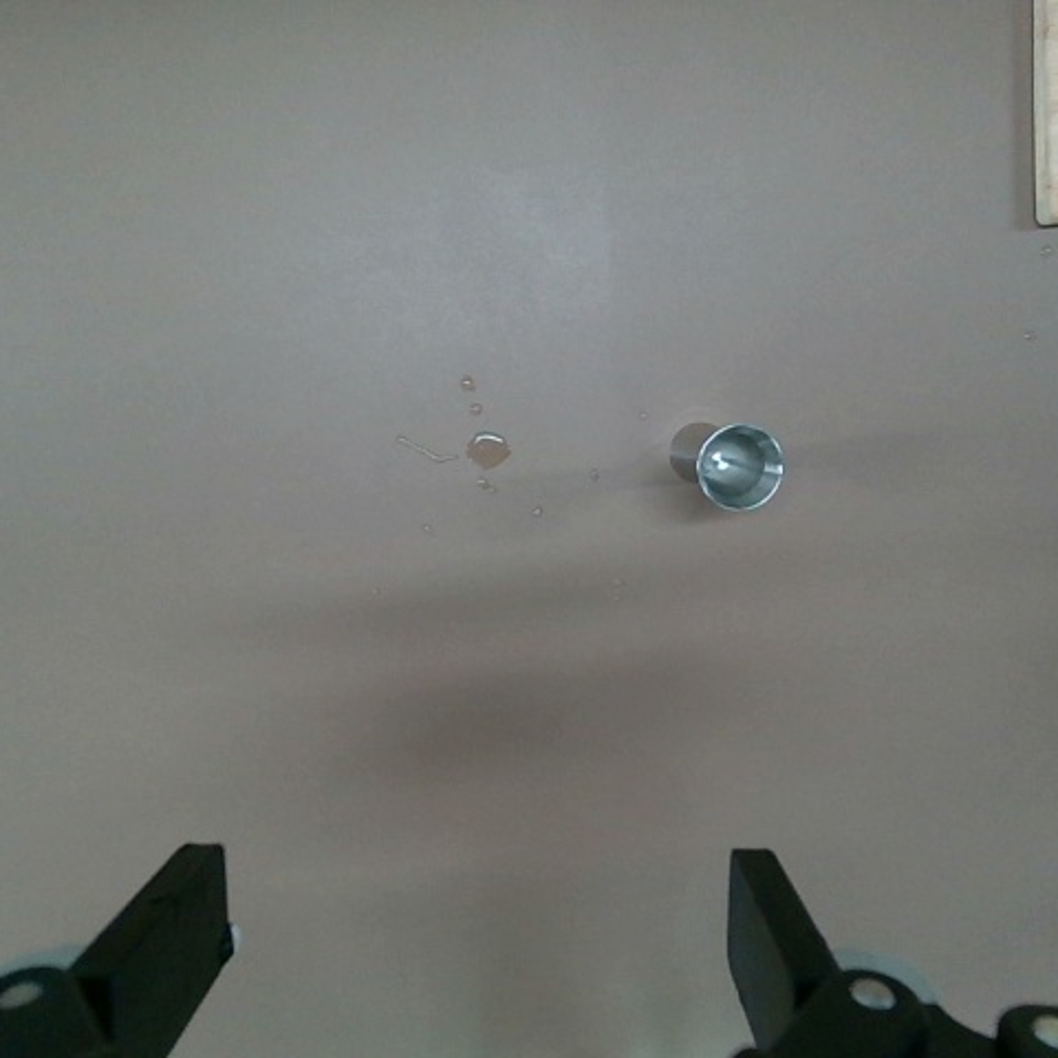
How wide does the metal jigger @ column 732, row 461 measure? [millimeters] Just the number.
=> 52
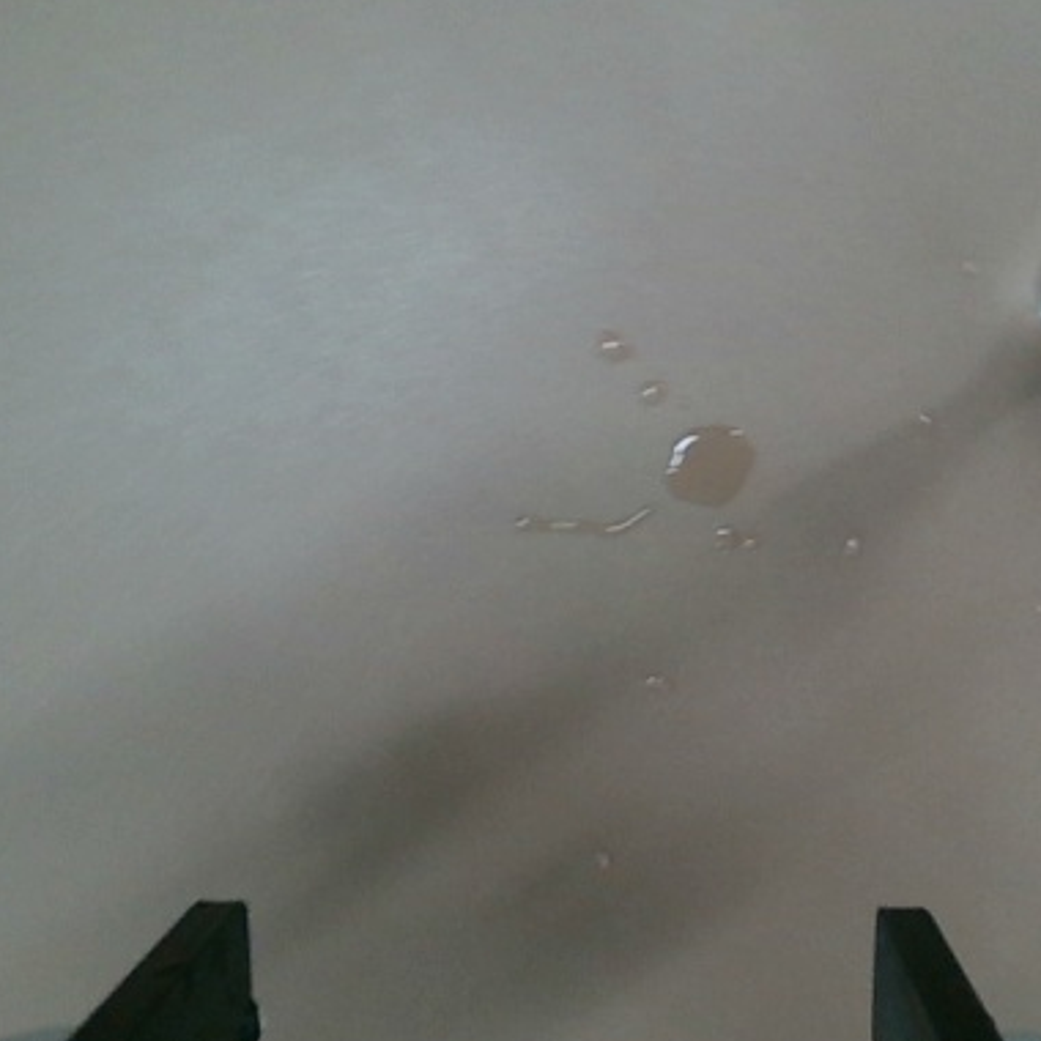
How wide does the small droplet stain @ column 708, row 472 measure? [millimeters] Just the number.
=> 23
